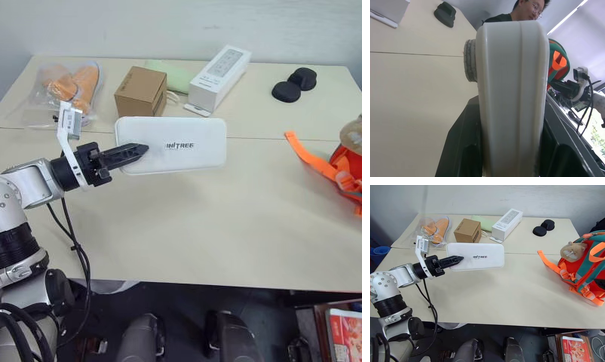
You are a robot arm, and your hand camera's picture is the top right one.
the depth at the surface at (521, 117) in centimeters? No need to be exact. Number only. 6
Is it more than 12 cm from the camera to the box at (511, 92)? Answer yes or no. no
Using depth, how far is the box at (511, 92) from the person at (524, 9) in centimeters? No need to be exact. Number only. 104
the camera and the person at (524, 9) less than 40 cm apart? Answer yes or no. no
